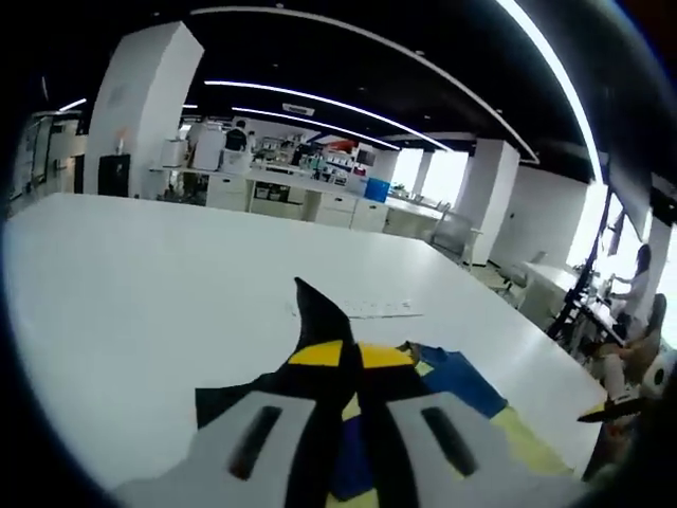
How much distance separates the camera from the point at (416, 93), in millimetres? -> roughly 2950 mm
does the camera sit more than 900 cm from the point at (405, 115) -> no
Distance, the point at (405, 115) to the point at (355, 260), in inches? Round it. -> roughly 186 in
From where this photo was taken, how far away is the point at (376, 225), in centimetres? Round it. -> roughly 250 cm
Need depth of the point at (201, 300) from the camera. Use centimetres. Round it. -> roughly 33 cm
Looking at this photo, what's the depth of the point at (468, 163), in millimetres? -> roughly 4347 mm
